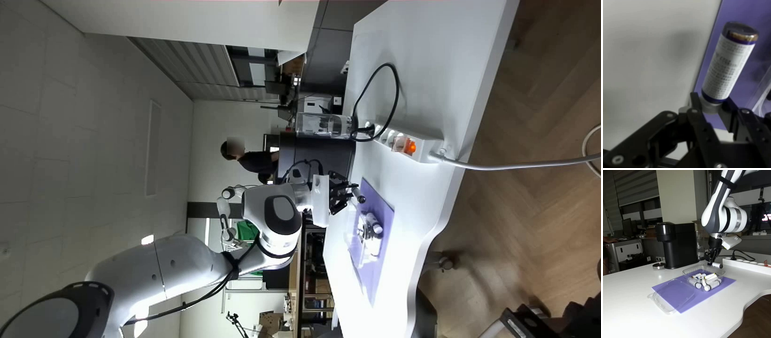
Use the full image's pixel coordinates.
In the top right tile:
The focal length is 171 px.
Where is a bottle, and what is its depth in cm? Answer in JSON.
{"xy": [728, 66], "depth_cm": 12.6}
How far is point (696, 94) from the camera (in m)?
0.16
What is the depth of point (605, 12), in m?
0.17
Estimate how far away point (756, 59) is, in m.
0.19
